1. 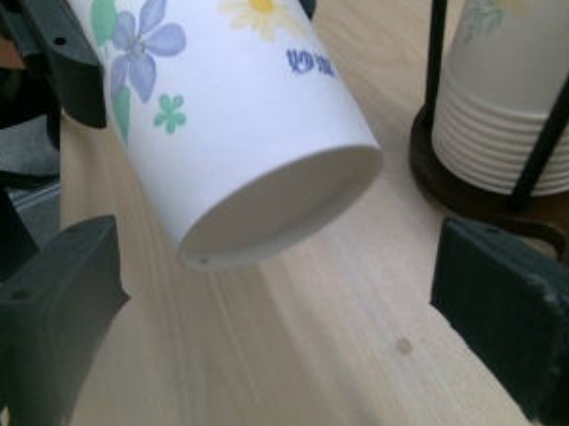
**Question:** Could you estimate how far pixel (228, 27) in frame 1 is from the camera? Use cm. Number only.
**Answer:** 7.9

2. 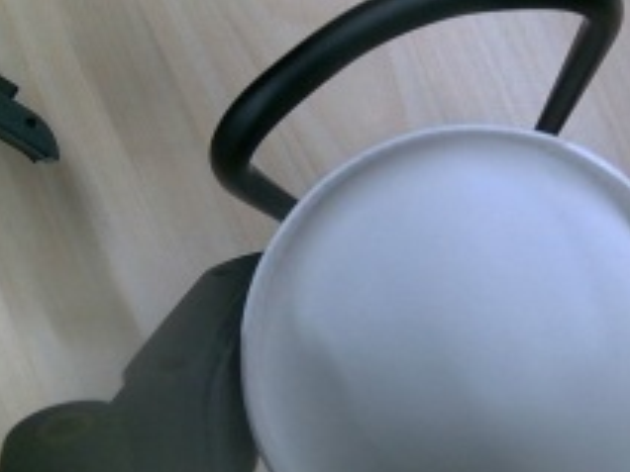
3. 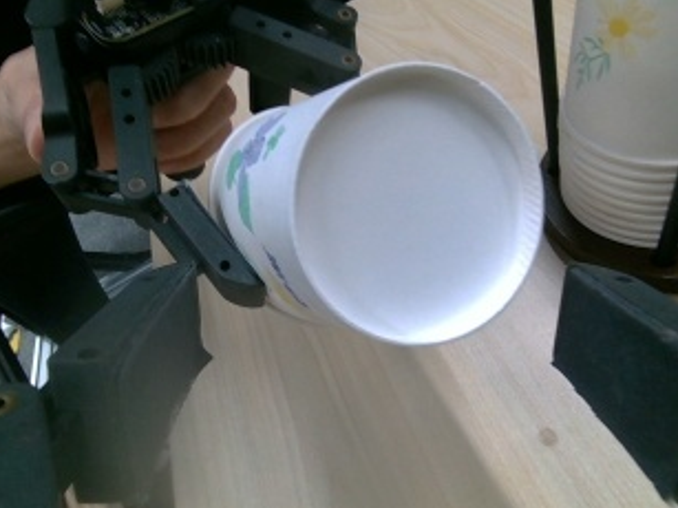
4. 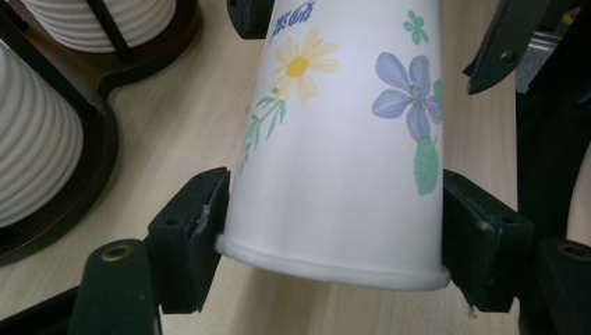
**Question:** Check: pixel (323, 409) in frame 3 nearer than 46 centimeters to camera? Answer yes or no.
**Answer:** Yes

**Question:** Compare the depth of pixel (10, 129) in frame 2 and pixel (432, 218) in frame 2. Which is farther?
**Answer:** pixel (10, 129) in frame 2

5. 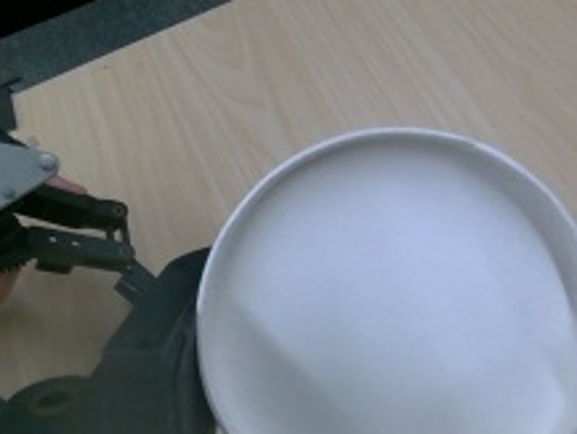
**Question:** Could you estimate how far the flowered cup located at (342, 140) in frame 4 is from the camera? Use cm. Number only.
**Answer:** 5.8

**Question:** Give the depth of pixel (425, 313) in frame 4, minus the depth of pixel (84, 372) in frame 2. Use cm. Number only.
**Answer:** -9.9

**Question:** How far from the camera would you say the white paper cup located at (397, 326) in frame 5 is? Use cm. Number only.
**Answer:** 7.6

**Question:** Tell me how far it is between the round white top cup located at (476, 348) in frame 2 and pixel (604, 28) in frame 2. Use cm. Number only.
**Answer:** 5.5

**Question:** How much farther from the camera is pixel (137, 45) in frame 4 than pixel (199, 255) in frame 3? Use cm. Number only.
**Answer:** 3.5

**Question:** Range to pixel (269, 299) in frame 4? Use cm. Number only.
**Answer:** 13.3

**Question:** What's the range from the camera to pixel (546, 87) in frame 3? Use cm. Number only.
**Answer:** 19.6

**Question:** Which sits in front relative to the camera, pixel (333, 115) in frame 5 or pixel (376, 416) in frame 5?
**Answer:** pixel (376, 416) in frame 5

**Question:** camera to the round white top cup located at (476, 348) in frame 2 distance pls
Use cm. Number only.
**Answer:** 7.5

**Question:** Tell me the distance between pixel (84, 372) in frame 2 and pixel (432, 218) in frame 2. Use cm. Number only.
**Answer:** 18.7

